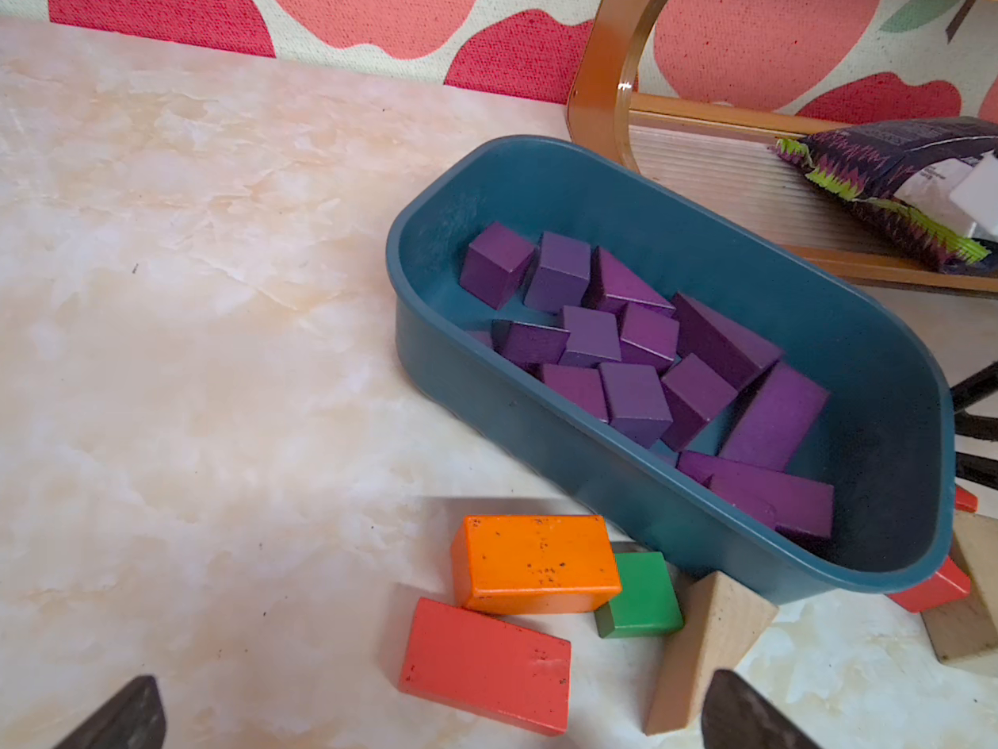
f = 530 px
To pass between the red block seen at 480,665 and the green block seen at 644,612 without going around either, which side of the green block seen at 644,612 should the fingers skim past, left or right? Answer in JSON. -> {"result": "left"}
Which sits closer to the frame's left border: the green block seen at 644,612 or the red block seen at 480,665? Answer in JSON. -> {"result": "the red block"}
